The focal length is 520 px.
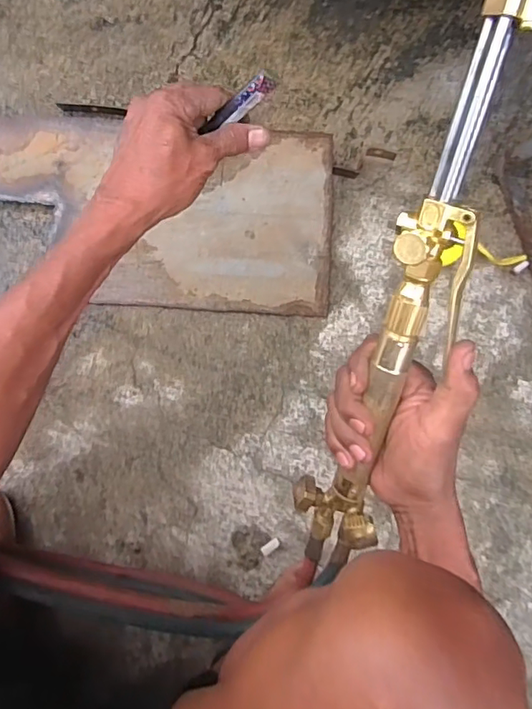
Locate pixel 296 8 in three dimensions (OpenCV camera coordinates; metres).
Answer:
(0.047, -0.581, 0.766)

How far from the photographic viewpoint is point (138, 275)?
68.6cm

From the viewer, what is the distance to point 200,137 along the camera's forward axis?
0.358 m

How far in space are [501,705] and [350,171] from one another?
626 millimetres

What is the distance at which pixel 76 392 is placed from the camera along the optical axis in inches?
26.33

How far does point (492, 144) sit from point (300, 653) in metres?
0.762

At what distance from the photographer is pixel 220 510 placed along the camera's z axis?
2.195 ft

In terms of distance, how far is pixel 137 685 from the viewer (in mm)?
634

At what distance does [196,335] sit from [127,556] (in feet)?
0.894

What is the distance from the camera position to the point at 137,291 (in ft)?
2.255

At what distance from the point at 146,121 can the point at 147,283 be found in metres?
0.368

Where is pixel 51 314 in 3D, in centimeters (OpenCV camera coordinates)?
(-14.3, -3.2, 32.8)

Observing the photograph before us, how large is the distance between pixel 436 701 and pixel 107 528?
0.476m

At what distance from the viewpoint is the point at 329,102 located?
2.488 ft

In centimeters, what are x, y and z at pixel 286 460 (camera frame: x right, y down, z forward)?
(1.7, 11.4, 68.6)

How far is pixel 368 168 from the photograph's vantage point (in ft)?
2.425

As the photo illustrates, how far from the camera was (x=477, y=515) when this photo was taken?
0.696 metres
